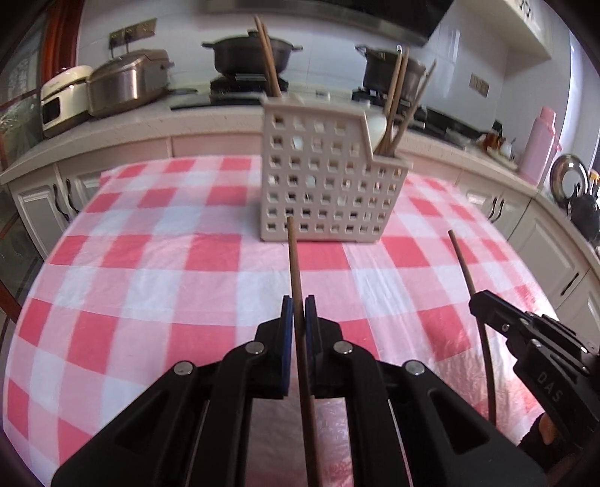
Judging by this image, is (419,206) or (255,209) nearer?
(255,209)

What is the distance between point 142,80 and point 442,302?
34.15 inches

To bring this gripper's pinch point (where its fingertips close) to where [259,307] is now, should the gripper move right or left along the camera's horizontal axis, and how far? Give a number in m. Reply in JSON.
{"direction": "left", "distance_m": 0.033}

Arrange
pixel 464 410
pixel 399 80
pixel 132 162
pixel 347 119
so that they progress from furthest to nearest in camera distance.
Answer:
pixel 132 162
pixel 399 80
pixel 347 119
pixel 464 410

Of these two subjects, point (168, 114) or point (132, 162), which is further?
point (132, 162)

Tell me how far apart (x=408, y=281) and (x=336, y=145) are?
160mm

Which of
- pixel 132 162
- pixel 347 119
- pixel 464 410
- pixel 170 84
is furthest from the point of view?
pixel 170 84

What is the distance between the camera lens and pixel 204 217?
0.271 m

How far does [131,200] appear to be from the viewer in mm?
287

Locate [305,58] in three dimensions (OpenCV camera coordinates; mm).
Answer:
(24, -775, 720)

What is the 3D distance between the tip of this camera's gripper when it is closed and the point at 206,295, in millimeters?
101

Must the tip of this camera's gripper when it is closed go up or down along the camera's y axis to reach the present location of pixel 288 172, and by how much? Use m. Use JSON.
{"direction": "up", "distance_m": 0.100}

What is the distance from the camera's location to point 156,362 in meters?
0.136

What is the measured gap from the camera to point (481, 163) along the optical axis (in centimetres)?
47.9

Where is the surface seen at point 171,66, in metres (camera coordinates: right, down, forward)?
(-0.460, -0.646, 0.545)

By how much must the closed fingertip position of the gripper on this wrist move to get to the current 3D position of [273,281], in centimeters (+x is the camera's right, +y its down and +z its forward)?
(-2.3, -0.2, 8.2)

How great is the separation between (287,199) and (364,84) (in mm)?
666

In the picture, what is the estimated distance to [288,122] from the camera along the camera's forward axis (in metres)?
0.164

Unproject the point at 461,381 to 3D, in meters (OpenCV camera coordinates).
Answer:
(0.148, 0.122, 0.145)

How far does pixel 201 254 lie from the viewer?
0.739 feet

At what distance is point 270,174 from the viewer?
19.4 centimetres

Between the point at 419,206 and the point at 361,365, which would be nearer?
the point at 361,365

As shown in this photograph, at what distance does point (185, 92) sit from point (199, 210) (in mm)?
739

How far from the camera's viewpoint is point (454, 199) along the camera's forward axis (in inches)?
17.19

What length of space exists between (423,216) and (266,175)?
282 millimetres

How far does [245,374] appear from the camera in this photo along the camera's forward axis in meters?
0.060

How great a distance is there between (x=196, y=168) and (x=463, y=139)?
0.911 metres
